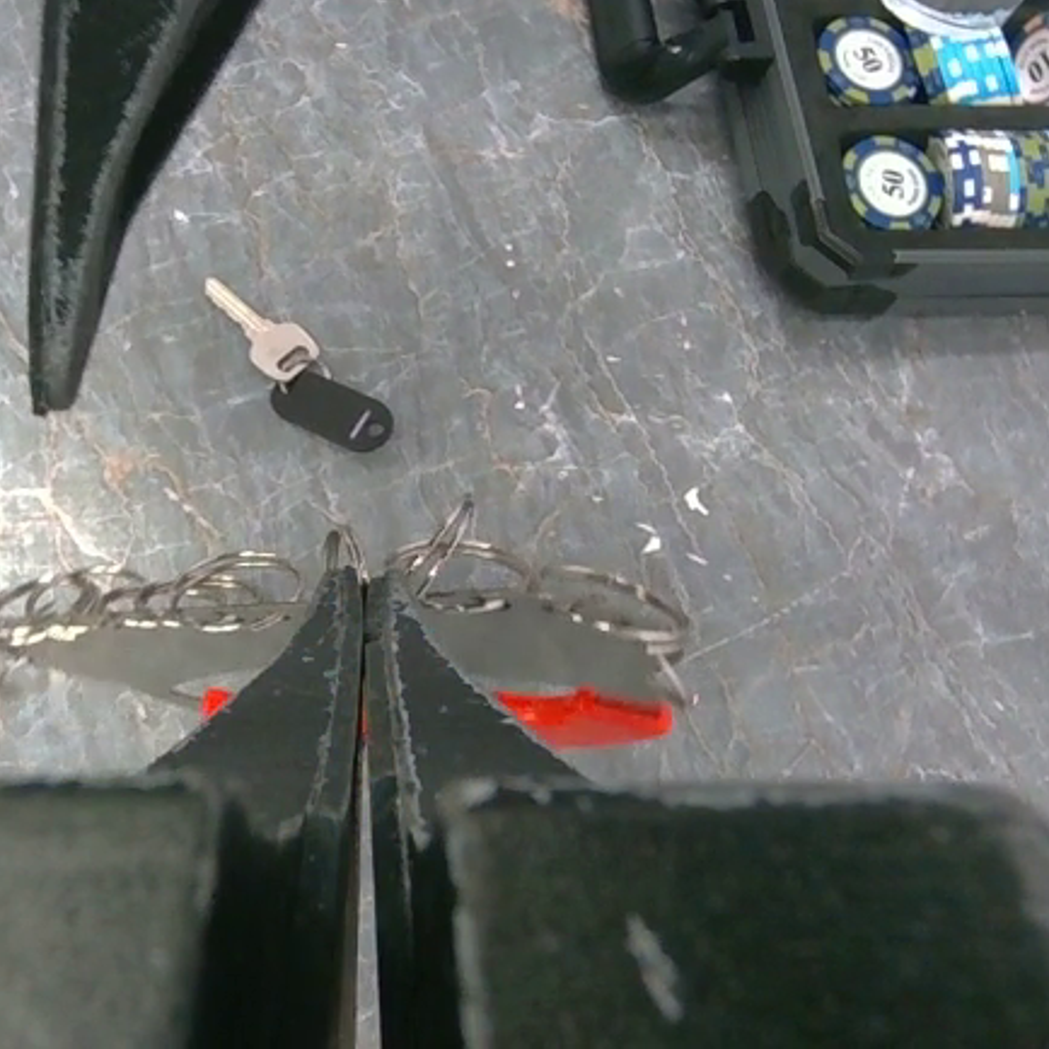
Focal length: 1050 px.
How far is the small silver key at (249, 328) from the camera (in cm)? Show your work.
True span ≈ 4.2 cm
Opposite edges: (216, 306), (306, 366)
Apparent span = sqrt((306 - 216)^2 + (366 - 306)^2) = 108 px
Distance = focal length * true span / apparent span = 1050 * 4.2 / 108 = 40.8 cm
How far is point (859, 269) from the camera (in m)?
0.374
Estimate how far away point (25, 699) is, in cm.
34.9
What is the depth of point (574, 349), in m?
0.411
